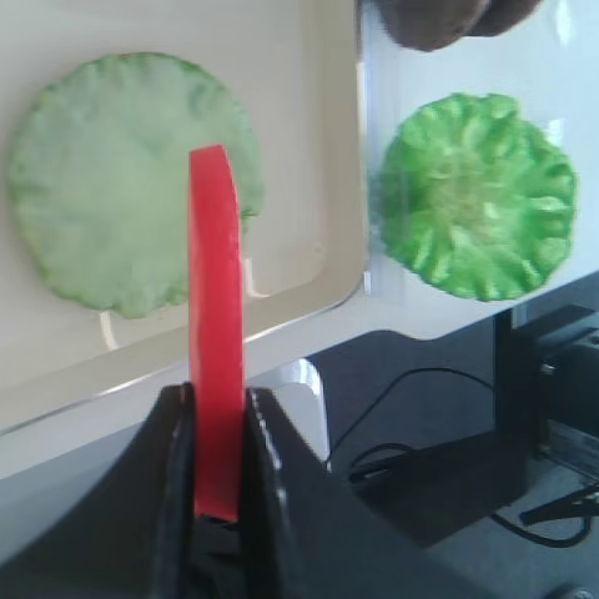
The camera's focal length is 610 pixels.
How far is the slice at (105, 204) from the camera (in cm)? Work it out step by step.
Real span ≈ 12.0 cm
Endpoints: (43, 280), (213, 76)
Apparent span = √((213 − 43)² + (280 − 76)²) = 266 px
Distance from the camera = focal length × real span / apparent span = 610 × 12.0 / 266 = 27.5 cm
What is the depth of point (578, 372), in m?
0.464
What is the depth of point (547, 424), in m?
0.484
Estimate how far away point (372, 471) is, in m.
0.530
